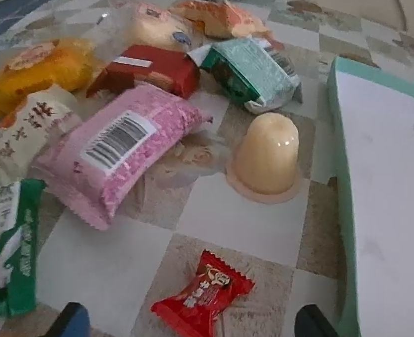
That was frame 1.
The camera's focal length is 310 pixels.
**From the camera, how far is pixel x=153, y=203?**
approximately 168 millimetres

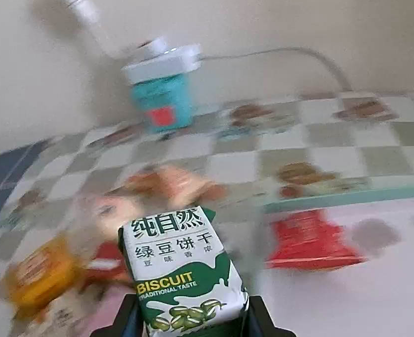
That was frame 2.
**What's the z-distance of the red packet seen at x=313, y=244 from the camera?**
approximately 220 millimetres

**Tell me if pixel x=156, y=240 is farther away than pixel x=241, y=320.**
yep

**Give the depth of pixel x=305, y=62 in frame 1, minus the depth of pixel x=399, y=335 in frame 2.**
101 millimetres

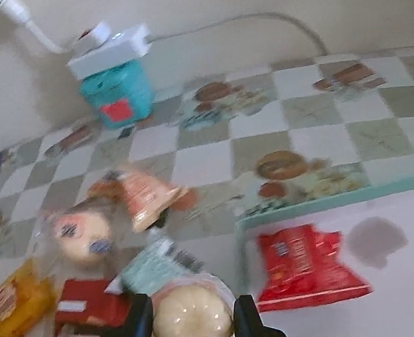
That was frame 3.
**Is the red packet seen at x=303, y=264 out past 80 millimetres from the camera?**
yep

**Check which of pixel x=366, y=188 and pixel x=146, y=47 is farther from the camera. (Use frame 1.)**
pixel x=146, y=47

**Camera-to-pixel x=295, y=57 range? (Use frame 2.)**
approximately 470 millimetres

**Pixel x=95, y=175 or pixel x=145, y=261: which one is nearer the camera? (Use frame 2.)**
pixel x=145, y=261

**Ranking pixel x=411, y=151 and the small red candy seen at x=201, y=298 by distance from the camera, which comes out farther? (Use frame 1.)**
pixel x=411, y=151

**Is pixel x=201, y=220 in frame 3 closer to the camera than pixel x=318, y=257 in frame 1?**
nope

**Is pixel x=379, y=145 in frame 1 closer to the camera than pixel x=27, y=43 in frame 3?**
yep

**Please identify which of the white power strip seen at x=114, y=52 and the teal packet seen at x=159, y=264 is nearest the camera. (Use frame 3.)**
the teal packet

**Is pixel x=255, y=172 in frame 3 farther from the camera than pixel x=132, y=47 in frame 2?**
nope

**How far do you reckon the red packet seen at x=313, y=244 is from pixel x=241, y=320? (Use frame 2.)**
approximately 140 millimetres

